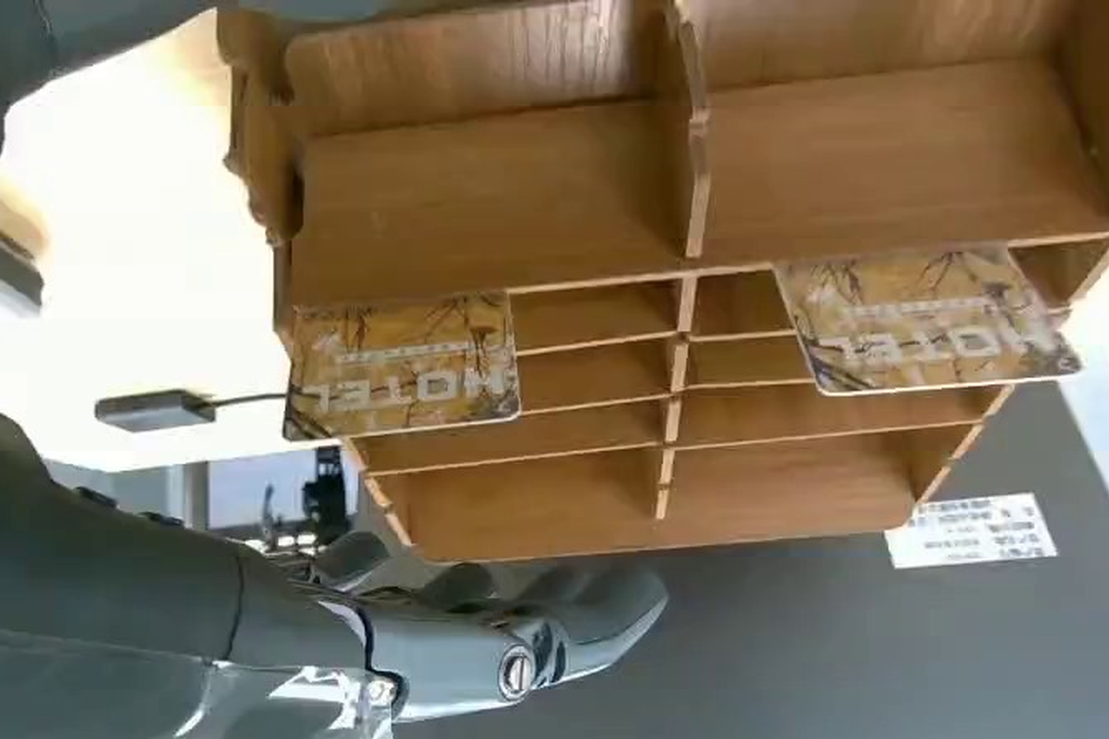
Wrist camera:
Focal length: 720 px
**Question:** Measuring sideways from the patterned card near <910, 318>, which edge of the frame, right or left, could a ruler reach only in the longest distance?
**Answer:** left

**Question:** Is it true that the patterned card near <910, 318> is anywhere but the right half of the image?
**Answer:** no

